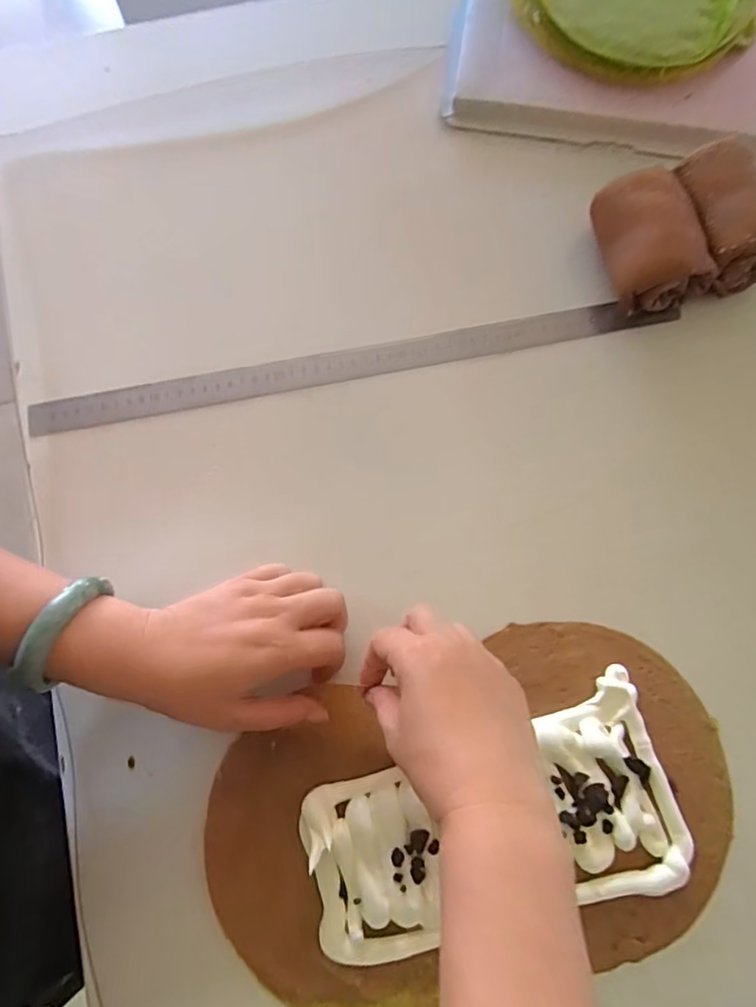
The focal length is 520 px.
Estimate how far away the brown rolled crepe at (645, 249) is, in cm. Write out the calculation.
Opposite edges: (626, 174), (674, 305)
Physical span ≈ 11.2 cm
Span in the image = √((674 − 626)² + (305 − 174)²) = 140 px
Depth = focal length × physical span / span in the image = 520 × 11.2 / 140 = 41.6 cm
